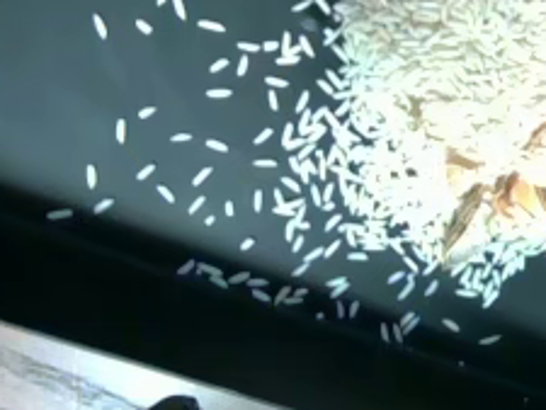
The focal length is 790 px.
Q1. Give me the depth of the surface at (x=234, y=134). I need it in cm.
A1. Approximately 23.1 cm

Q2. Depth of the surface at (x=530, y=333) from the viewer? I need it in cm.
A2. Approximately 23.9 cm

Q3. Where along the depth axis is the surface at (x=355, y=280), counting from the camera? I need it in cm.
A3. Approximately 23.9 cm

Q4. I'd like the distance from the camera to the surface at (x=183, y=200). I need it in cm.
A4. Approximately 23.7 cm

